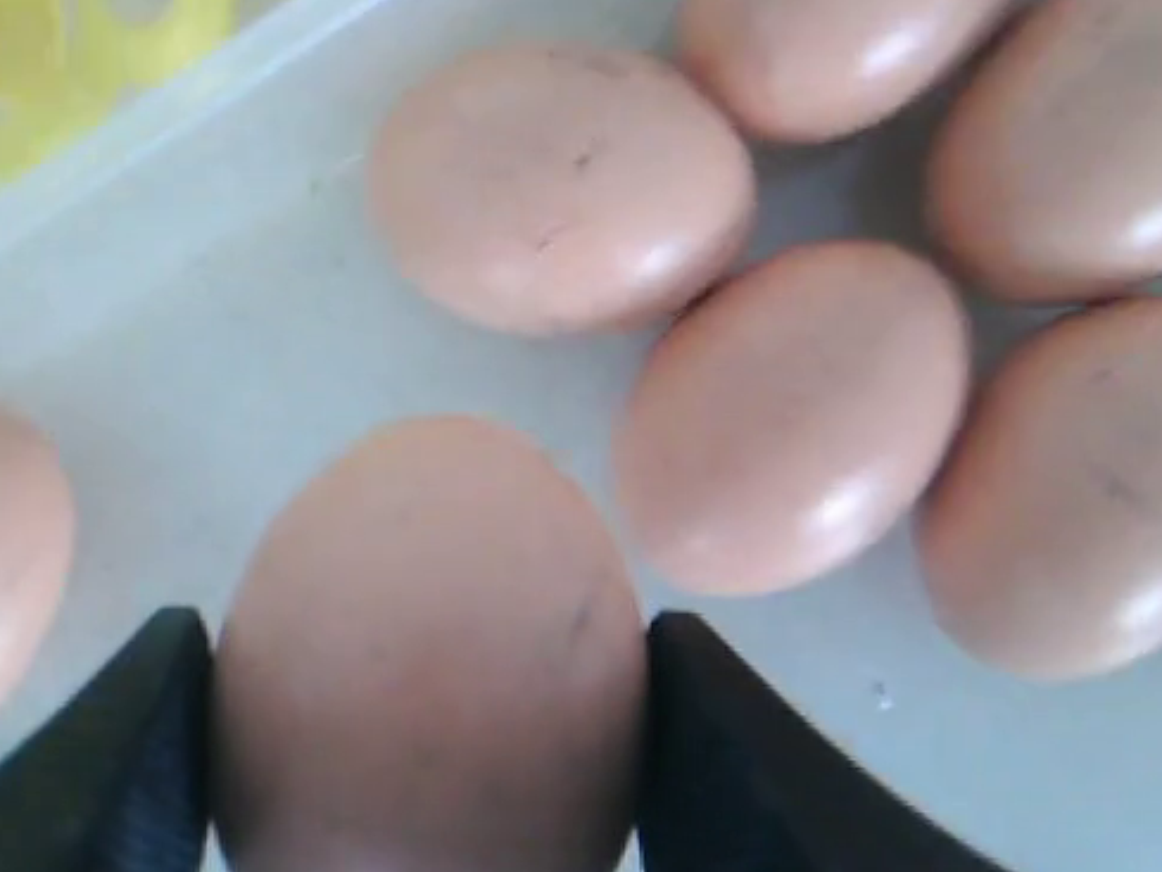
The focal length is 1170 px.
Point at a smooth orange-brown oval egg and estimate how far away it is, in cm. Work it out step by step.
Position in the image: (790, 416)
Edges: (650, 559), (936, 274)
Apparent size = √((936 - 650)² + (559 - 274)²) = 404 px
True size ≈ 5.8 cm
Depth = focal length × true size / apparent size = 1170 × 5.8 / 404 = 16.8 cm
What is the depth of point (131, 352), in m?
0.21
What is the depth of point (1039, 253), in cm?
16.6
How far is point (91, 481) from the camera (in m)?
0.21
